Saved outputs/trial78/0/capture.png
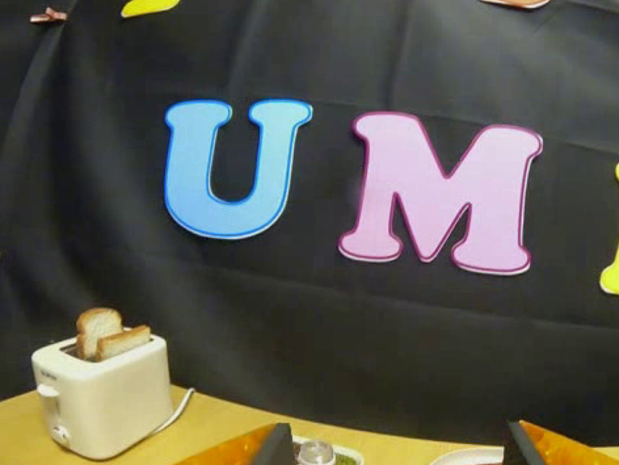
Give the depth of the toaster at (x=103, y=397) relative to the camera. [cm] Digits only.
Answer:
49.1
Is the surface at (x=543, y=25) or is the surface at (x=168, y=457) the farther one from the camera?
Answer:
surface at (x=543, y=25)
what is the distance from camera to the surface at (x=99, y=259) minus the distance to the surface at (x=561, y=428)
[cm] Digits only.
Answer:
30.8
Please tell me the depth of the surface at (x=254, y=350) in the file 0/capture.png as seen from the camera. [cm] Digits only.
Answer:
82.8
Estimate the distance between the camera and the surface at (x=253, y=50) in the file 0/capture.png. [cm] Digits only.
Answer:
85.6
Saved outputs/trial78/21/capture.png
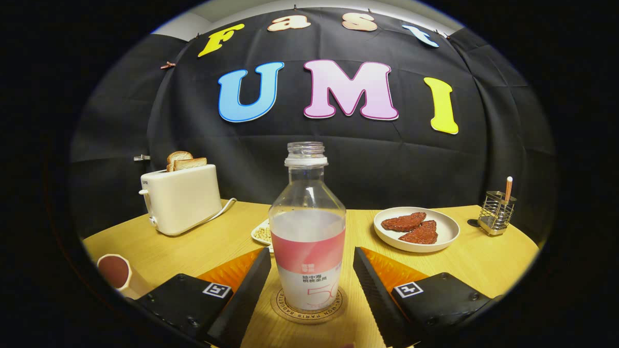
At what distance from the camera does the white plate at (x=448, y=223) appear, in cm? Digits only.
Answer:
27.1
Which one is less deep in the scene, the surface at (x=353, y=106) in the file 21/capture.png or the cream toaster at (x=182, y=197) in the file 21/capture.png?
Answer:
cream toaster at (x=182, y=197) in the file 21/capture.png
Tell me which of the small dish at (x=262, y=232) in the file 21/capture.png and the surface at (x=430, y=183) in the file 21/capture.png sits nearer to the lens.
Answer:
small dish at (x=262, y=232) in the file 21/capture.png
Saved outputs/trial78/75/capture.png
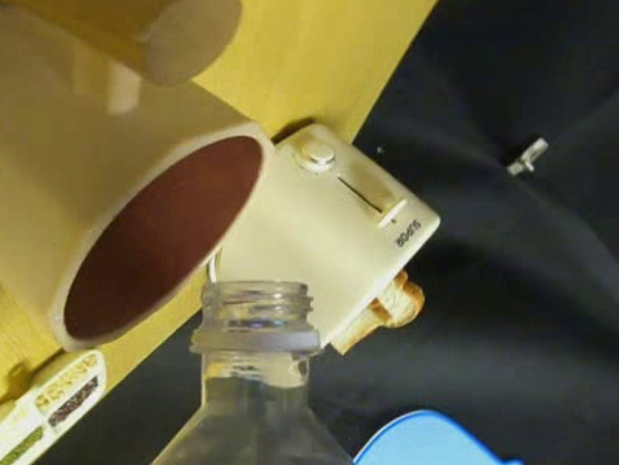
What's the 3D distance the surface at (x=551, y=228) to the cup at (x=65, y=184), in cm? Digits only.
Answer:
118.9
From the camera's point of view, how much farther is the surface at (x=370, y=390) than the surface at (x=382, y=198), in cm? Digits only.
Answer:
33.0
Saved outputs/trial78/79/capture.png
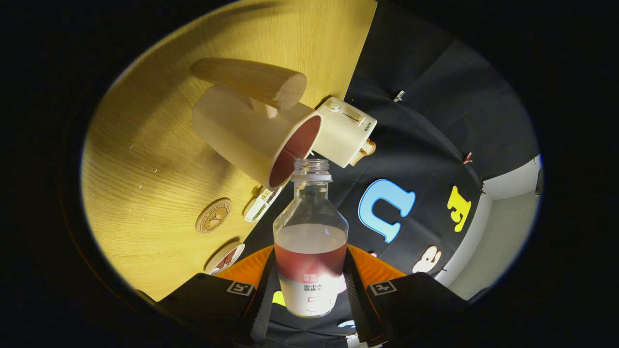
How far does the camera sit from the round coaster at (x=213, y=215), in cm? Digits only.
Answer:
21.7
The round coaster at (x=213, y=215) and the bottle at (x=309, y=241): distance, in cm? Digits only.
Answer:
19.9
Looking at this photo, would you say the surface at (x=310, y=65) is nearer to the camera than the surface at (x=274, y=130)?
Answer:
No
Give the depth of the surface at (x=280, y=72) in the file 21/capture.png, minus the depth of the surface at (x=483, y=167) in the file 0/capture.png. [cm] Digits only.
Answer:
-14.2
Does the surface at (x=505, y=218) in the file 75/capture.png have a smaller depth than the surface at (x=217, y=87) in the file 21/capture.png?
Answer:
No
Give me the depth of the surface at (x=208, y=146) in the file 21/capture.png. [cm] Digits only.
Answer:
67.5
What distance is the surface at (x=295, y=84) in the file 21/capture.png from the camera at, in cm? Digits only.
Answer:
56.7
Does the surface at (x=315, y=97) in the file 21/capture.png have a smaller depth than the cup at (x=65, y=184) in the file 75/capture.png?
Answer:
No
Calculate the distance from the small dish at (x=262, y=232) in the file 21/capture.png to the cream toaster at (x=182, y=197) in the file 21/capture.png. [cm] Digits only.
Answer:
21.5
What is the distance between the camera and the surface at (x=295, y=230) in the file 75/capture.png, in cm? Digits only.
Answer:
43.0
